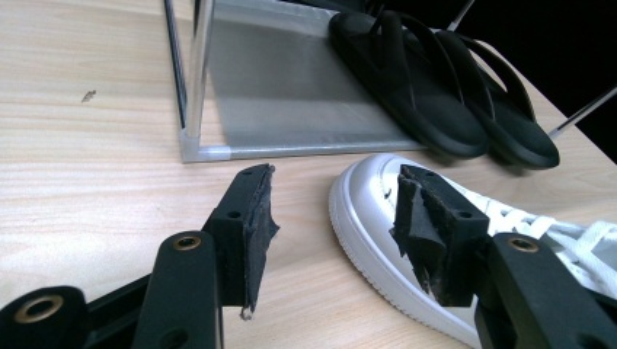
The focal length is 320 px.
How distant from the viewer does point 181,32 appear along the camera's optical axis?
32.5 cm

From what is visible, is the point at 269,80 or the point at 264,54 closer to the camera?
the point at 269,80

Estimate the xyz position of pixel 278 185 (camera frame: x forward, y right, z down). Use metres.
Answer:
(0.252, -0.024, 0.009)

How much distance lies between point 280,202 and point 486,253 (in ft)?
0.594

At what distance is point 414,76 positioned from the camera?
375 millimetres

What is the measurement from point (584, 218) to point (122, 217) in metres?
0.472

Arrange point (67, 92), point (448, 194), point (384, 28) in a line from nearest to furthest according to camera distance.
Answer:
point (448, 194), point (67, 92), point (384, 28)

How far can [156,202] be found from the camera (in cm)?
21.0

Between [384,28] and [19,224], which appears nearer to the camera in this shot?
[19,224]

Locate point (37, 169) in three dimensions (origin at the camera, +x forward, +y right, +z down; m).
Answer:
(0.198, -0.171, -0.003)

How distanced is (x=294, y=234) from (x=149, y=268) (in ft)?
0.314

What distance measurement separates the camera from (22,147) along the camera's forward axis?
203 mm

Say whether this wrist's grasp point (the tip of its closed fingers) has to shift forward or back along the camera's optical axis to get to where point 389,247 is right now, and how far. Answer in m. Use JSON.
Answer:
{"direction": "forward", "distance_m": 0.085}

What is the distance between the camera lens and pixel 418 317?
20.8cm

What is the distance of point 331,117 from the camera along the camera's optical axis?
315 millimetres

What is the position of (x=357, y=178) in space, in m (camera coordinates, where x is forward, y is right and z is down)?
(0.221, 0.034, 0.002)

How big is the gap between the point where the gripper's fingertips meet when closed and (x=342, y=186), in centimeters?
11.5

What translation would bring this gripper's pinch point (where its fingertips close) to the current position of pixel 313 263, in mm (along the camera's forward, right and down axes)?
(108, -6, 55)

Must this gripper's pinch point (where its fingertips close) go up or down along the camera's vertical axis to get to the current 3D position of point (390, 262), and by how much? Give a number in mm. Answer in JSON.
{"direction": "down", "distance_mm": 48}

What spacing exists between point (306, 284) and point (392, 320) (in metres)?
0.065

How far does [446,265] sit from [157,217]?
7.20 inches

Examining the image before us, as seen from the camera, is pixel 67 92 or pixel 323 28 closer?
pixel 67 92

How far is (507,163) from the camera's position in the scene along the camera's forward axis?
386mm

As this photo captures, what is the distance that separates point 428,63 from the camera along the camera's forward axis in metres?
0.399

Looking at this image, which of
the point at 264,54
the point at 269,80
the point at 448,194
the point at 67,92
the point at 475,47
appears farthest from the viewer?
the point at 475,47

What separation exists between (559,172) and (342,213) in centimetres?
36.8

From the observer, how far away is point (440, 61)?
1.237 feet
